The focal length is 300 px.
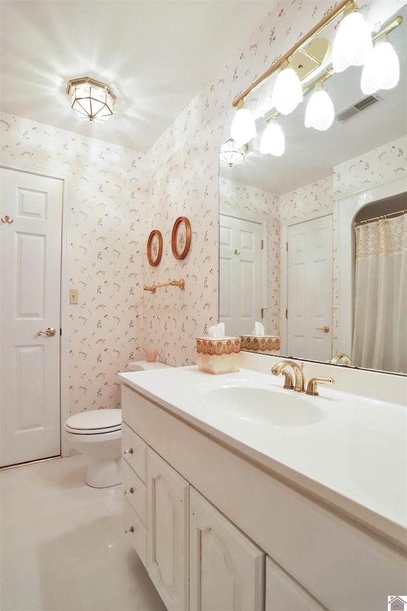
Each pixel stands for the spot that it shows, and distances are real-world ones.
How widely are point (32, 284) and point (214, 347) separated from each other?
5.24ft

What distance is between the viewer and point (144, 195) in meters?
2.67

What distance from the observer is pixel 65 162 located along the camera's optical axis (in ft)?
7.64

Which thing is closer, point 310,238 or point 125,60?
point 310,238

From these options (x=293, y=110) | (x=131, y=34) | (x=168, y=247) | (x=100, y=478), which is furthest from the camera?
(x=168, y=247)

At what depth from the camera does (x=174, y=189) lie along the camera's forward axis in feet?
7.12

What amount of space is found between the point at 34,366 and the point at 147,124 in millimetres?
1948

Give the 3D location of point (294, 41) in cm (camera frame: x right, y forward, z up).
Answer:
(37, 126, 109)

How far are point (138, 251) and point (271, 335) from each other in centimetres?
164

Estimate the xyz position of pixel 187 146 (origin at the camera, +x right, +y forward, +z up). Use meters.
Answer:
(-0.10, 2.01, 1.05)

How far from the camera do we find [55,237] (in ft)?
7.52

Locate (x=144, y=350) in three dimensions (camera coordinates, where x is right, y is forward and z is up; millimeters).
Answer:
(-514, 2635, -388)

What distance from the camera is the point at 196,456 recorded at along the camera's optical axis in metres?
0.81

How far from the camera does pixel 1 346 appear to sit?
2107 millimetres

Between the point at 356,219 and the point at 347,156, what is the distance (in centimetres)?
23

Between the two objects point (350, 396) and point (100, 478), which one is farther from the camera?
point (100, 478)

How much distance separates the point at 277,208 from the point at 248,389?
797mm

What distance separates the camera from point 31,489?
6.10 feet

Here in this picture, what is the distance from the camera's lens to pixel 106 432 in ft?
5.91

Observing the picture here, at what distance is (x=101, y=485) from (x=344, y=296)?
1800 mm

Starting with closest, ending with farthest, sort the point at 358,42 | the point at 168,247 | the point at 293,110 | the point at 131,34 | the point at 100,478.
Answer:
the point at 358,42 < the point at 293,110 < the point at 131,34 < the point at 100,478 < the point at 168,247

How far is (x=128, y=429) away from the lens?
1266 millimetres
